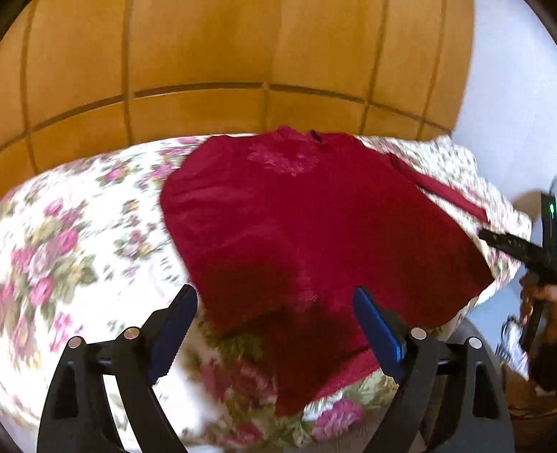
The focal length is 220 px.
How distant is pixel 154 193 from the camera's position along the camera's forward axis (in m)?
0.320

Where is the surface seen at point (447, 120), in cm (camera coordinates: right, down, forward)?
(90.0, -56.7, 83.1)

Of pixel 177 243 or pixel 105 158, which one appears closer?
pixel 177 243

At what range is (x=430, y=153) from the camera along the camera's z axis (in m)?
0.812

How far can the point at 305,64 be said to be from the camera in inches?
20.33

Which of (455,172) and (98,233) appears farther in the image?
(455,172)

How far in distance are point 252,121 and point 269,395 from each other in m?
0.631

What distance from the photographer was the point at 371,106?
0.673 metres

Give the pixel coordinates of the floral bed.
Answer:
[76,241]

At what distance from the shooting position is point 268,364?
0.521 ft

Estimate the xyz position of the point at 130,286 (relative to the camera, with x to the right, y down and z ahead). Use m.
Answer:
(-0.153, 0.062, 0.189)

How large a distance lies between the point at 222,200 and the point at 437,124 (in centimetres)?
113.3

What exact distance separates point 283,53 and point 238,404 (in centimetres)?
70.4

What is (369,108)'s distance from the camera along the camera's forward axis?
26.62 inches

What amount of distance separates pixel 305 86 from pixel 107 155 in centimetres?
58.2

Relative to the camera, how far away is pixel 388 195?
37.6 centimetres

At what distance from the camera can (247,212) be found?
0.898 feet

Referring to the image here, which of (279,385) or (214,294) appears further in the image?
(214,294)
